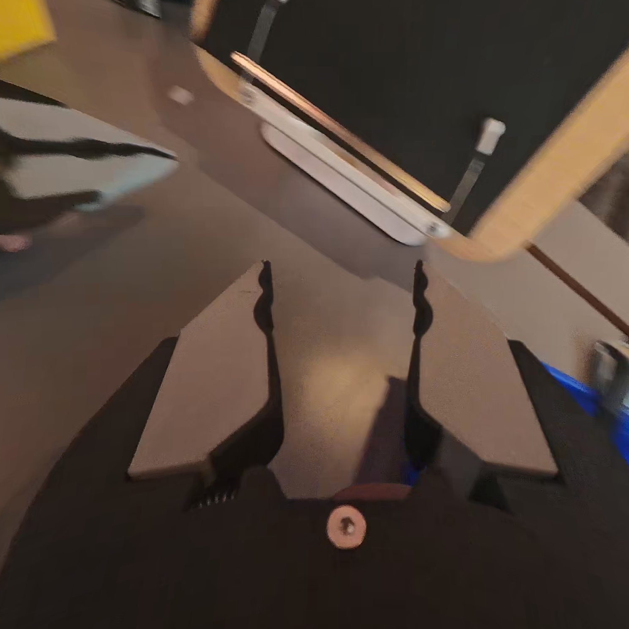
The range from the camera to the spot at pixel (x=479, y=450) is 6.3 centimetres.
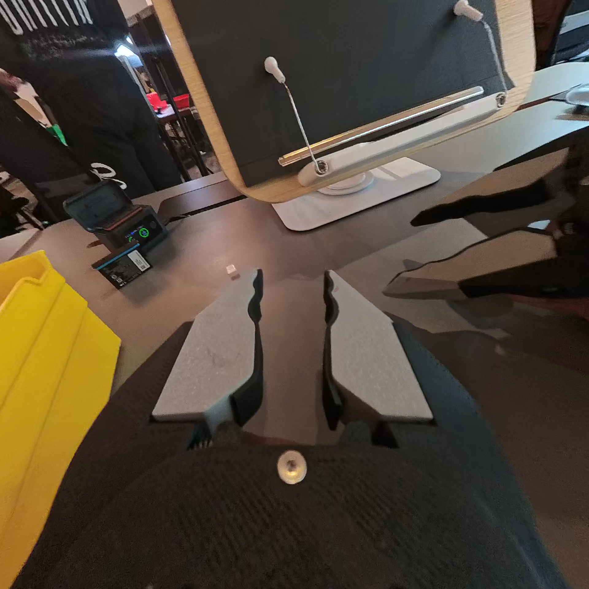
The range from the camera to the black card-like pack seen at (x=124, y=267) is 31.0 centimetres.
